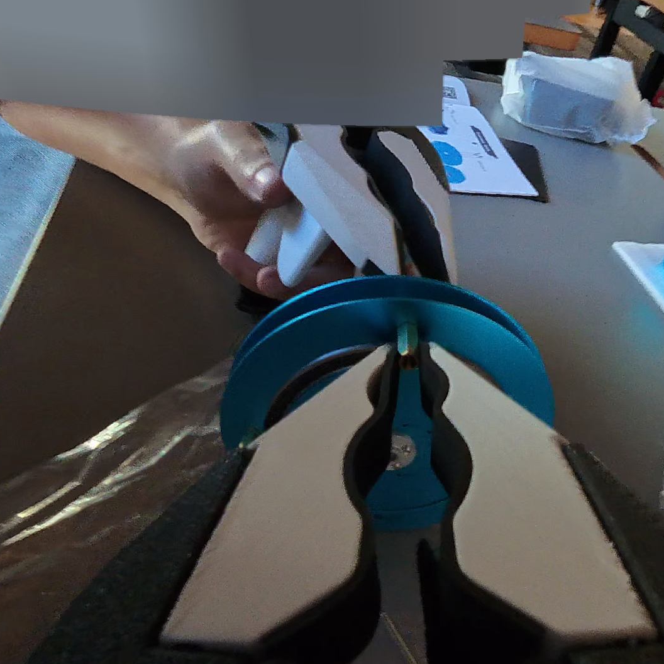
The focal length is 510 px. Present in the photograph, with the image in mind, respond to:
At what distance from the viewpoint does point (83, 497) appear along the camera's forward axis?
0.225 meters

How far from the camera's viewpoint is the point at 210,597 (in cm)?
6.8

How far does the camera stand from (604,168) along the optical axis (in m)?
0.556

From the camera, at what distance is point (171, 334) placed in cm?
30.5

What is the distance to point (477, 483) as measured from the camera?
8.1 centimetres

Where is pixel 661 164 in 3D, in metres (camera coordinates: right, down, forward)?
(0.407, -0.201, 0.589)

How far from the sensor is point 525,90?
1.956 feet

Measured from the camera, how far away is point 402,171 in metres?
0.210

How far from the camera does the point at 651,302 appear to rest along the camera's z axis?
372 millimetres

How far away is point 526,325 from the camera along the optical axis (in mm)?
337
